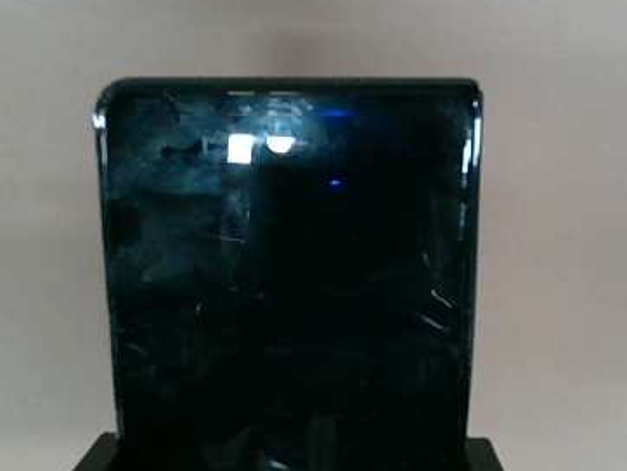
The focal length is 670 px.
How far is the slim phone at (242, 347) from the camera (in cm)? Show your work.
Actual span ≈ 6.8 cm
Opposite edges: (113, 347), (470, 347)
Span in pixels = 470 - 113 = 357 px
Depth = focal length × actual span / span in pixels = 670 × 6.8 / 357 = 12.8 cm
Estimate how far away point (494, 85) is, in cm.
26.7
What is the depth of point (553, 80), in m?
0.267
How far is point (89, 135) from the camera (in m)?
0.269
